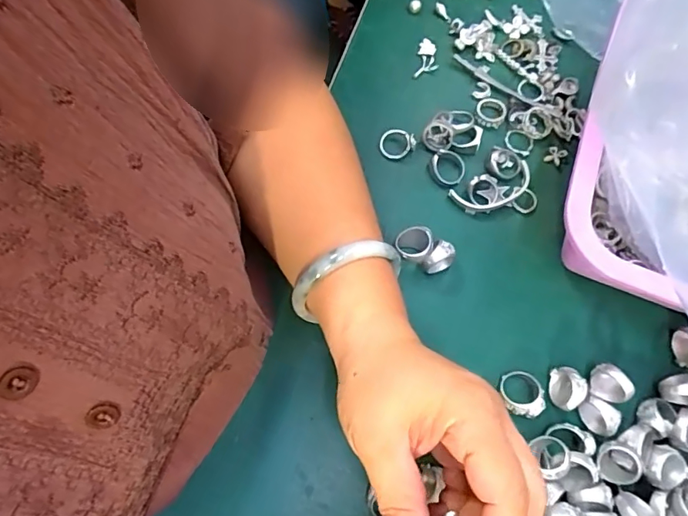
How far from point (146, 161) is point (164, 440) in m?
0.136

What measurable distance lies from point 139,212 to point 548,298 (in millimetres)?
272

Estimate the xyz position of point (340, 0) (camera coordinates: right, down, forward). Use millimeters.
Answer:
(-8, -554, 1046)

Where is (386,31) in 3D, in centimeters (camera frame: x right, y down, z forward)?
(3.5, -18.7, 40.1)

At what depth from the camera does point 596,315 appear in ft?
1.108

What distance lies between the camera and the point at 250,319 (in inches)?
10.29

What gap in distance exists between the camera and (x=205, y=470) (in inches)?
11.71

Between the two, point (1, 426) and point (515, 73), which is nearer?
point (1, 426)

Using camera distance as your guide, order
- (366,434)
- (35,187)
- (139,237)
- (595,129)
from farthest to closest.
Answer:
(595,129), (366,434), (139,237), (35,187)

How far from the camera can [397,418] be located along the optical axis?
21.6 cm

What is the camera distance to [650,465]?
0.286 m

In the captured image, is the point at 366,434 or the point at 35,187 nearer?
the point at 35,187

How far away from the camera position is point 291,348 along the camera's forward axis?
31.2 cm

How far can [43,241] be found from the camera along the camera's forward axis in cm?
17.6

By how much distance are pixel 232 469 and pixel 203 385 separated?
0.070m

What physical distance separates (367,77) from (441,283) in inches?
6.95

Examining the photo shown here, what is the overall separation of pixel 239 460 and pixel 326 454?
54mm

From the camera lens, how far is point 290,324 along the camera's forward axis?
31.3 centimetres

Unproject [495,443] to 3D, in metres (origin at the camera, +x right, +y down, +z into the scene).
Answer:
(0.062, 0.076, 0.200)

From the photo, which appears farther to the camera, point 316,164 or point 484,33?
point 484,33

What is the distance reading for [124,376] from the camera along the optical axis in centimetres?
20.5

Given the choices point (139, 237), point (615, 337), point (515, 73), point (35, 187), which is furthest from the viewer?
point (515, 73)

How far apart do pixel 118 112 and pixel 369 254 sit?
140 mm
